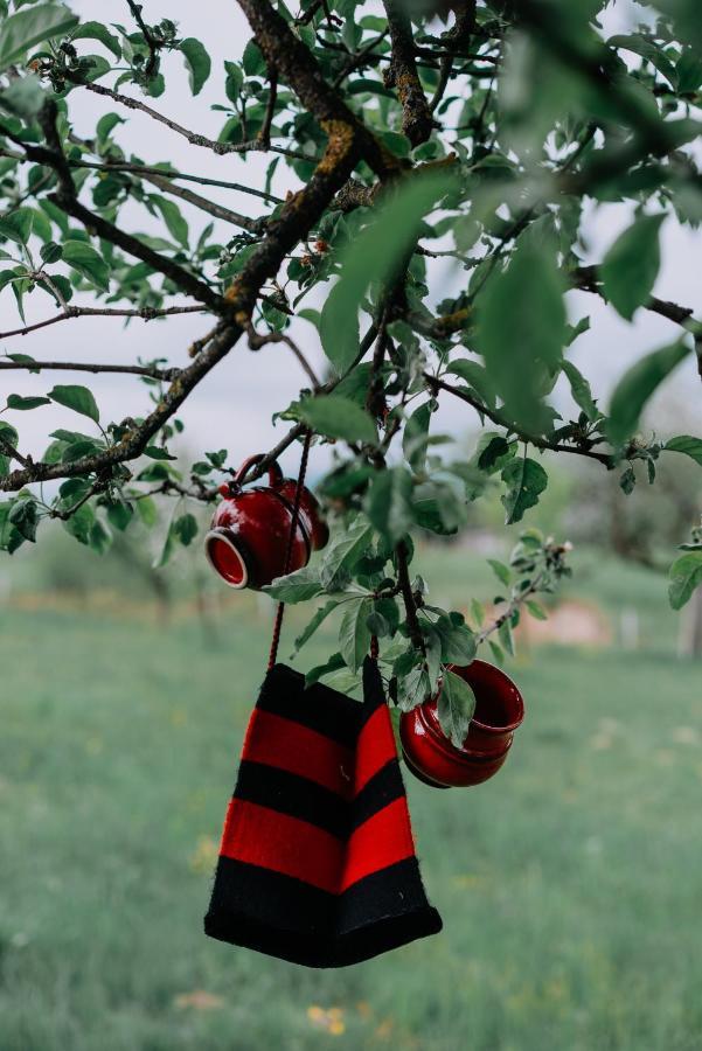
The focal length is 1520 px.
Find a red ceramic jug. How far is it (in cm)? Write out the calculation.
Pixel: (262, 529)
Endpoints: (220, 576), (303, 487)
Apparent size = sqrt((303 - 220)**2 + (576 - 487)**2) = 122 px
Real size ~ 12.5 cm
Distance from the camera = focal length * real size / apparent size = 1520 * 12.5 / 122 = 155.7 cm
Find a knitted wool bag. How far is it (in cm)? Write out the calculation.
Pixel: (319, 830)
Endpoints: (317, 683), (321, 966)
Apparent size = sqrt((321 - 317)**2 + (966 - 683)**2) = 283 px
Real size ~ 26.0 cm
Distance from the camera = focal length * real size / apparent size = 1520 * 26.0 / 283 = 139.6 cm
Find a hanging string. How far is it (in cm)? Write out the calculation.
Pixel: (290, 544)
Endpoints: (269, 670), (308, 430)
Apparent size = sqrt((308 - 269)**2 + (670 - 430)**2) = 243 px
Real size ~ 22.9 cm
Distance from the camera = focal length * real size / apparent size = 1520 * 22.9 / 243 = 143.2 cm
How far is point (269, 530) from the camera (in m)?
1.557
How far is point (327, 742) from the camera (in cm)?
145.7
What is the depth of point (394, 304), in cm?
125.3
